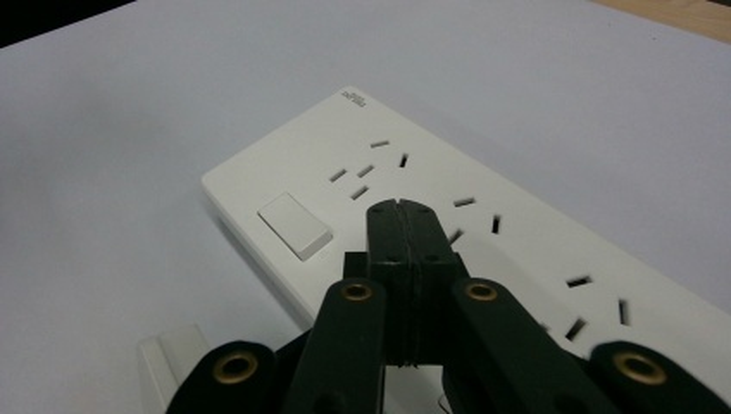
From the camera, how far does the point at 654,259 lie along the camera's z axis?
14.2cm

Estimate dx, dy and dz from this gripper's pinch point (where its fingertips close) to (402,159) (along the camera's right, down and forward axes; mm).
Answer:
(6, -25, 39)

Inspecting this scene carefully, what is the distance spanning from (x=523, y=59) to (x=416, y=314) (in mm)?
205

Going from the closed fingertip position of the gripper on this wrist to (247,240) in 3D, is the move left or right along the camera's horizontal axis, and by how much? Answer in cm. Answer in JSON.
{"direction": "left", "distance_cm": 5.1}

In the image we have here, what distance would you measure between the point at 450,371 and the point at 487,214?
72mm

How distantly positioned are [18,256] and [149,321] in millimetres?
79

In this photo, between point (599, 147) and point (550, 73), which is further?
point (550, 73)

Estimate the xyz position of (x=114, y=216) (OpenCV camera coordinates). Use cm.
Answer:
(-11.9, 0.5, 17.7)

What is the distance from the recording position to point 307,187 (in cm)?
14.5

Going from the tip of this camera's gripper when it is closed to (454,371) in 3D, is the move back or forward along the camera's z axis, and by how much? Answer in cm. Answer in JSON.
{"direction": "back", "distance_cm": 4.5}

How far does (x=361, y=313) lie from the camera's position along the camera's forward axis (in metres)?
0.06

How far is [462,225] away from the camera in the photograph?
12.9 centimetres

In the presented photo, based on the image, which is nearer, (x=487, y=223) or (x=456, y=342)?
(x=456, y=342)

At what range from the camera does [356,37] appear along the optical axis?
255 mm

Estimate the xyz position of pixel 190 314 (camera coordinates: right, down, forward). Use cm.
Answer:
(-6.7, 4.2, 14.4)

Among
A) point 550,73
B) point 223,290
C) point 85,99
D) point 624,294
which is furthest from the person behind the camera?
point 85,99

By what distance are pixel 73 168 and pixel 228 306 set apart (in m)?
0.13

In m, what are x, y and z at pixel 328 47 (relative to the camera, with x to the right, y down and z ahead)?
(-0.024, -0.107, 0.250)

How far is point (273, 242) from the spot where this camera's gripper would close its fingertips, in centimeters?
4.6

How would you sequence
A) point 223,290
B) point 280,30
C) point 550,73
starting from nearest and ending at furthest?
point 223,290, point 550,73, point 280,30

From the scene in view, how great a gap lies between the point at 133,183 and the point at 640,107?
0.26 metres

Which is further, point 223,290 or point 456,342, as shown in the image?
point 223,290

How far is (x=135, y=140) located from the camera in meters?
0.21

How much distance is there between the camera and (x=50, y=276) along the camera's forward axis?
159mm

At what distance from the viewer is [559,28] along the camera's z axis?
0.792 feet

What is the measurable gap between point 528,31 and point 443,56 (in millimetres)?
61

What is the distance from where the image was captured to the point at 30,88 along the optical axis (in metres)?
0.25
